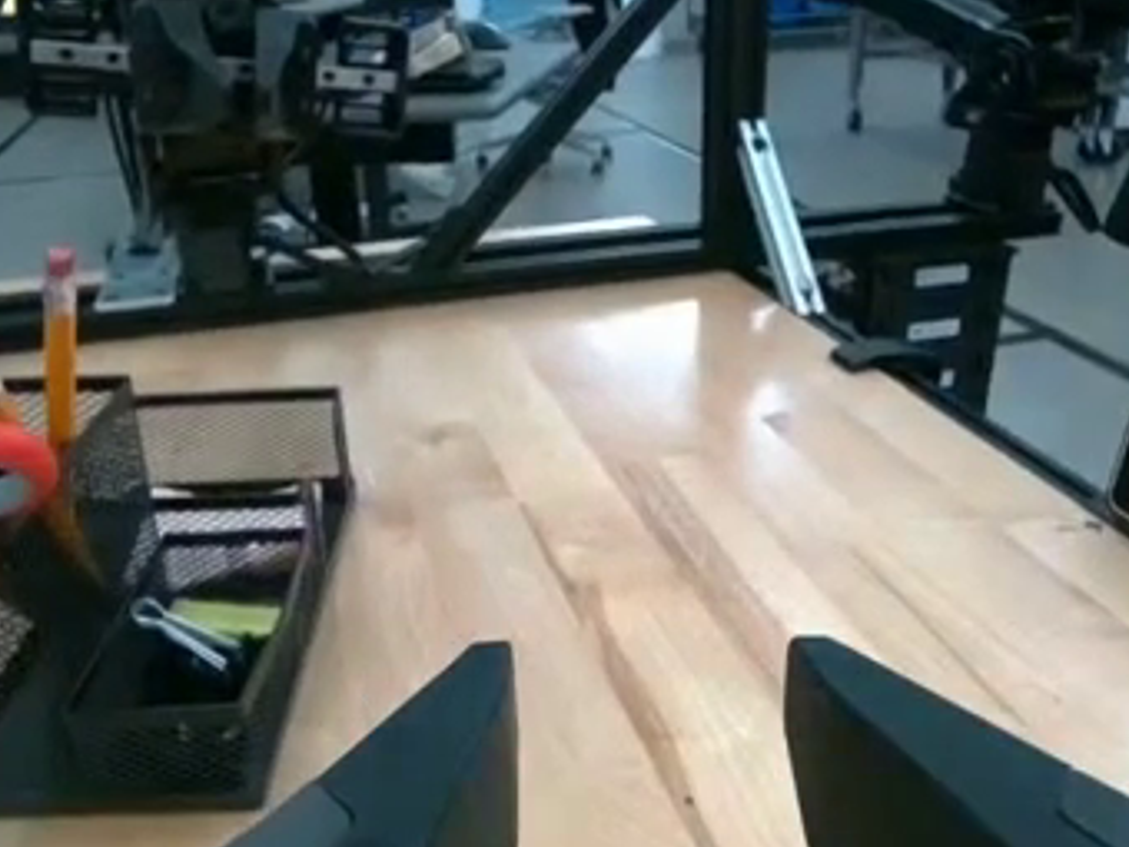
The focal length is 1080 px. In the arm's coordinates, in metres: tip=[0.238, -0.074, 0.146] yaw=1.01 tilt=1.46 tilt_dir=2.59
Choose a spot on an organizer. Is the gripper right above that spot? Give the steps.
Organizer: at (51, 712)
Where the gripper would land: below the image
Offset right in the image: about -0.162 m
Offset up in the image: about 0.168 m
Image right, in the arm's axes = (cos(yaw), sin(yaw)) = (cos(1.01), sin(1.01)) = (0.532, 0.847)
Image up, in the arm's axes = (-sin(yaw), cos(yaw)) = (-0.847, 0.532)
Move = offset right * image right + offset up * image up = -0.162 * (0.532, 0.847) + 0.168 * (-0.847, 0.532) = (-0.228, -0.048) m
Goal = tip + move = (0.238, -0.074) + (-0.228, -0.048) = (0.010, -0.122) m
Distance to move = sqrt((-0.228)^2 + (-0.048)^2) = 0.233 m
Lined up (within 0.02 m)? 0.233 >= 0.02, so no
